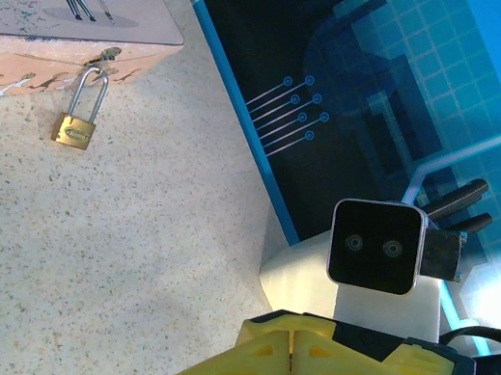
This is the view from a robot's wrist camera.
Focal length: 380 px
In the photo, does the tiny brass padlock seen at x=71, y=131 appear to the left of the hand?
yes
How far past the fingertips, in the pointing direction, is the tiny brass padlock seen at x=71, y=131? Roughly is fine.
Around 10 inches forward.
